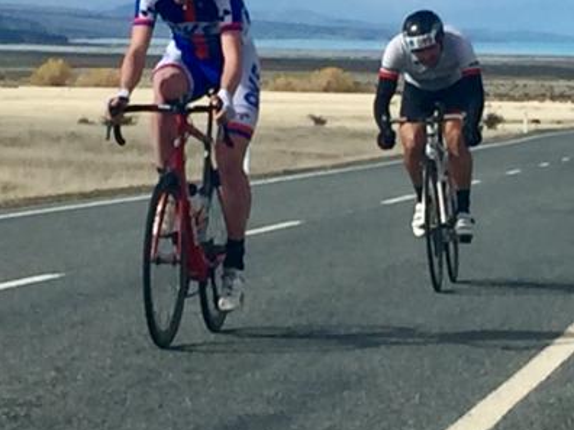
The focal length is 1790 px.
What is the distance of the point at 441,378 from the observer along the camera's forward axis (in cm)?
807

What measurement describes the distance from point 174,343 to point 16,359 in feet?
2.97

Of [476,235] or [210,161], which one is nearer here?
[210,161]

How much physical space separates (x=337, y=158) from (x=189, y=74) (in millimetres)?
29920

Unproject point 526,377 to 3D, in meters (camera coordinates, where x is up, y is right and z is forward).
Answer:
(-0.74, 1.09, 8.14)

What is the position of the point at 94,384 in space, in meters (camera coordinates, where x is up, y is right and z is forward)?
(-0.73, -0.83, 7.73)

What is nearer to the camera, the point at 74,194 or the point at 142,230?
the point at 142,230

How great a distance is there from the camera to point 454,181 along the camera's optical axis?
39.4 feet

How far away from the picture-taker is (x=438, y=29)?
1090cm

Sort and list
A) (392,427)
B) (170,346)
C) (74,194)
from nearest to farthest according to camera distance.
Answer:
1. (392,427)
2. (170,346)
3. (74,194)

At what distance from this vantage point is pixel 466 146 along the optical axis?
1183 cm

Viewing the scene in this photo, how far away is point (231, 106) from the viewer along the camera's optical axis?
329 inches

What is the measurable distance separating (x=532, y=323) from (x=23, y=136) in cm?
3574

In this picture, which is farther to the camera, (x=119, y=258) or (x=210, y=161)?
(x=119, y=258)

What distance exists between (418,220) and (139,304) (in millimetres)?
2152

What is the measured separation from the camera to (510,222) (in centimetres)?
1742

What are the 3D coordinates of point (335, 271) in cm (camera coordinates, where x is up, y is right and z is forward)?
(-40, 34, 1255)

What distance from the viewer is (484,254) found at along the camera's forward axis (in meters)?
14.0

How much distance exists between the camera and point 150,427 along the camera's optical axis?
6809 mm

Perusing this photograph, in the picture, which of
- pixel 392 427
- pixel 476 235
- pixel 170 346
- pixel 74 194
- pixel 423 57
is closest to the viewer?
pixel 392 427

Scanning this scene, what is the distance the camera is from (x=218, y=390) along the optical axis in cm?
763

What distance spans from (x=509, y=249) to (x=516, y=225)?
2.71 meters

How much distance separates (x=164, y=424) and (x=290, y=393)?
0.88m
